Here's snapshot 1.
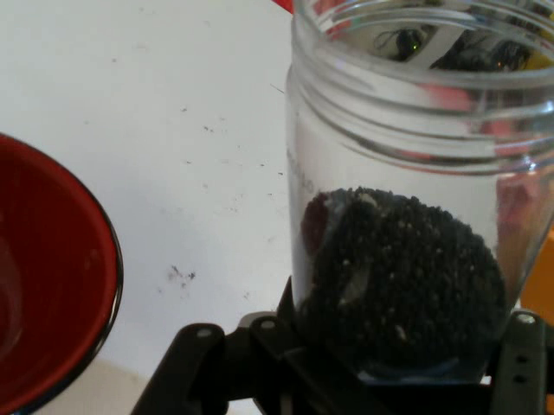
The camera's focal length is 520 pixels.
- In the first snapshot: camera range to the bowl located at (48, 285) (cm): 27
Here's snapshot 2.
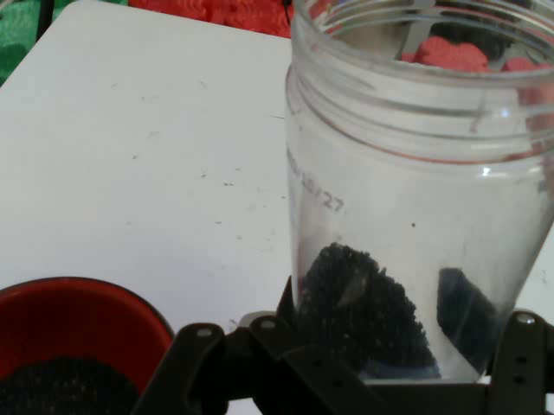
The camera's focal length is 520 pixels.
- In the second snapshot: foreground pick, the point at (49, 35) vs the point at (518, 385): point at (518, 385)
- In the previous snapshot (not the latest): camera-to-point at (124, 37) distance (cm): 46
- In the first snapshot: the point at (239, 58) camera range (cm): 53
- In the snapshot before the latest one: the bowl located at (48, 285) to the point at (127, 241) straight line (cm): 7
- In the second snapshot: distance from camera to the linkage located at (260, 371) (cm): 13
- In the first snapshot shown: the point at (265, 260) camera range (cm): 38
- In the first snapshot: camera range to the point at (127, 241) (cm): 34
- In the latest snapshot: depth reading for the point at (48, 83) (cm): 56
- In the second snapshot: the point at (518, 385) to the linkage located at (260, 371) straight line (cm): 6
